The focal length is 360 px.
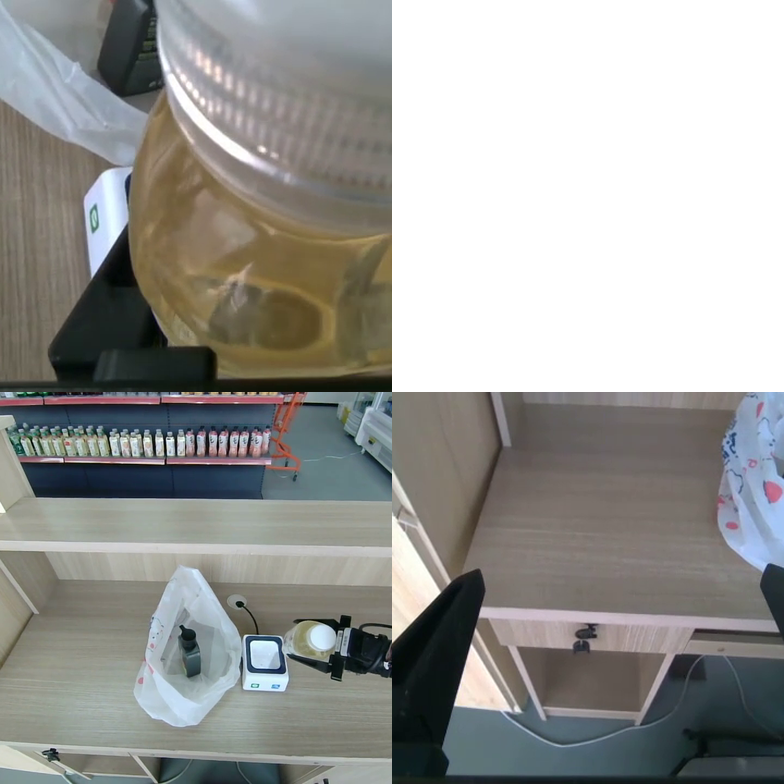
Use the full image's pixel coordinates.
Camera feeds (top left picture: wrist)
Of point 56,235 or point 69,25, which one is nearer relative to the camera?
point 56,235

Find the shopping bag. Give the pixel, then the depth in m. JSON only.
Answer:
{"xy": [22, 76], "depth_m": 0.242}

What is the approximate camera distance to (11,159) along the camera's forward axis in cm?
26.6

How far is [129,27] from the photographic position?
0.884ft

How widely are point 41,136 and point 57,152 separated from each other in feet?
0.054

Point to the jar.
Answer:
(310, 250)

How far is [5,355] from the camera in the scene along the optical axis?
0.217 meters

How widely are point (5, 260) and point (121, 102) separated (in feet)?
0.402

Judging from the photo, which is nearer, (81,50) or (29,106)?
(29,106)

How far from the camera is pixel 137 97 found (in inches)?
13.24

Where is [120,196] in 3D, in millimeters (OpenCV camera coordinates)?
(-46, 0, 227)

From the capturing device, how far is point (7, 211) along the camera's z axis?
249 millimetres

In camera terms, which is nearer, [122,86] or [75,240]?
[75,240]

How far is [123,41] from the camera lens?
0.924 ft

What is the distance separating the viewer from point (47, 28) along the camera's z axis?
31.2 centimetres

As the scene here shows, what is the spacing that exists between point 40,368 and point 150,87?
23.7 cm

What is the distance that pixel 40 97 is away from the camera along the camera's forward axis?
9.64 inches

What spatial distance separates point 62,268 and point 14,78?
0.424 ft

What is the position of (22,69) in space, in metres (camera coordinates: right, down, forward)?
(-0.107, -0.079, 0.235)
